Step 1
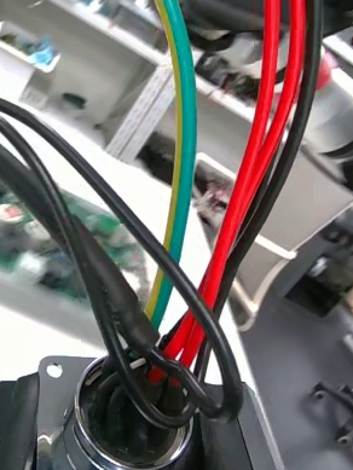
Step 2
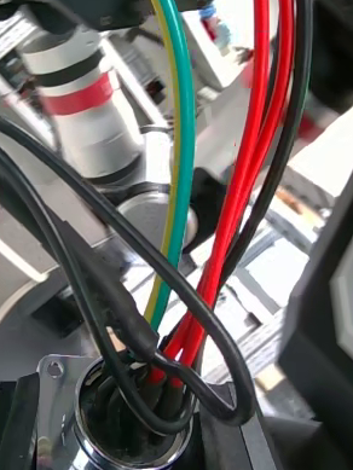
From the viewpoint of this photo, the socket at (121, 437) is 0.1 m away.
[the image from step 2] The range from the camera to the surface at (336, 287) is 0.2 m.
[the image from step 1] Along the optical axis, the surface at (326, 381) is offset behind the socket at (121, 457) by 2.3 m.
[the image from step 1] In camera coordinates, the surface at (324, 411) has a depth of 2.2 m.
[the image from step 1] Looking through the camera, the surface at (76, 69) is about 2.6 m away.
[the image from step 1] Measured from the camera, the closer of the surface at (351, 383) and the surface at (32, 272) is the surface at (32, 272).
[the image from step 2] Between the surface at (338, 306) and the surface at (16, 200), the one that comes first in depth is the surface at (16, 200).
